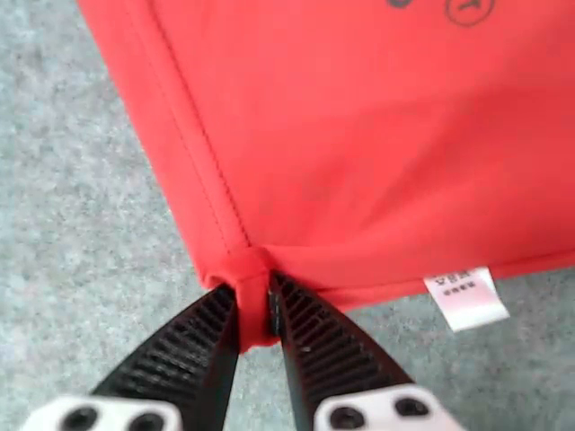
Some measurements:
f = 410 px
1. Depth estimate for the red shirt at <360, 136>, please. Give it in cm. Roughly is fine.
12 cm
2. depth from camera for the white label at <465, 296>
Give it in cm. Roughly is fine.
12 cm
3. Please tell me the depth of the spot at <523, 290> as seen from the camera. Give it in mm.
133 mm
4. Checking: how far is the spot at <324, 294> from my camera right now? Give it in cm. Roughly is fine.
13 cm
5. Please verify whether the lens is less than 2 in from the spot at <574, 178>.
no
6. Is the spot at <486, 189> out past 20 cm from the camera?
no
